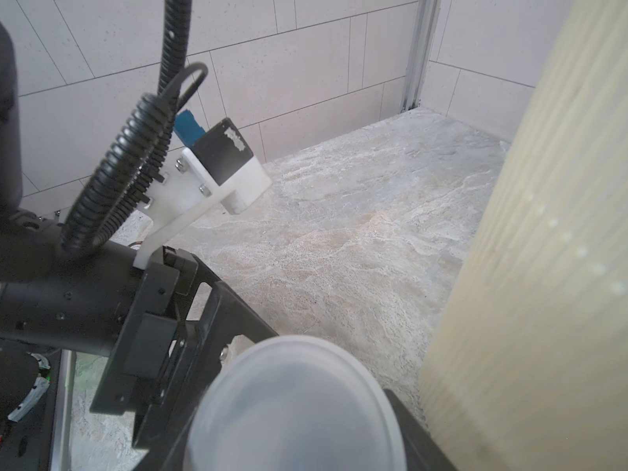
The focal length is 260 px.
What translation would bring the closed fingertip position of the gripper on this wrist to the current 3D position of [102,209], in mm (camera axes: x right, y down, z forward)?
(-73, -65, 2)

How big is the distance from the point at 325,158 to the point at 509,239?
45.3 centimetres

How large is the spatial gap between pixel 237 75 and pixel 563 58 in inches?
19.66

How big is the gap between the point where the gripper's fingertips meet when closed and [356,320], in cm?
20.4

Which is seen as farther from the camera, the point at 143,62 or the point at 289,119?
the point at 289,119

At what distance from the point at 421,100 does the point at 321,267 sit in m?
0.512

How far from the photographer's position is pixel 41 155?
1.338 ft

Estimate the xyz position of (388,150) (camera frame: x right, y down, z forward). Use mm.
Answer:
(143, -154, 539)

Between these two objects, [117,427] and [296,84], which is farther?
[296,84]

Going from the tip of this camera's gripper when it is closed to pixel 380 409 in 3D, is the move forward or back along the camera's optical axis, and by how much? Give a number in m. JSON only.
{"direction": "back", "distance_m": 0.019}

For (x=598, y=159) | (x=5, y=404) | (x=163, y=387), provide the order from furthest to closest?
(x=5, y=404) → (x=163, y=387) → (x=598, y=159)

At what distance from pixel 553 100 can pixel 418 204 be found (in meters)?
0.348

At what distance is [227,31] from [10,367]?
49.7cm

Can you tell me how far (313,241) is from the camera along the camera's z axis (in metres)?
0.375

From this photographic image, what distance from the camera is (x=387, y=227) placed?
0.388m

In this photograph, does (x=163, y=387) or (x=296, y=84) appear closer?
(x=163, y=387)

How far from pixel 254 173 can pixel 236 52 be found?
415mm

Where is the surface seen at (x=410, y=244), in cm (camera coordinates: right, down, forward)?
(12.7, 1.3, 36.3)

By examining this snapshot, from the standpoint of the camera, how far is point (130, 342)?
0.357 feet

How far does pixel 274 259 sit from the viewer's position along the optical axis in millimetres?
354

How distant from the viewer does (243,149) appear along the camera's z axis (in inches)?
5.76

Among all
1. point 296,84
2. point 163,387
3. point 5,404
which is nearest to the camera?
point 163,387

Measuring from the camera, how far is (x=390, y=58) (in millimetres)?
591

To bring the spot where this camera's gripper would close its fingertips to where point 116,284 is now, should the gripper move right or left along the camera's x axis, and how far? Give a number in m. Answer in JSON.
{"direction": "left", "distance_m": 0.089}

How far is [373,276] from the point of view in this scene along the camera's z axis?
12.93 inches

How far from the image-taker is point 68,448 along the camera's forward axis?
21.0cm

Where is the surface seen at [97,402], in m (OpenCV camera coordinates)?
(-0.093, 0.067, 0.103)
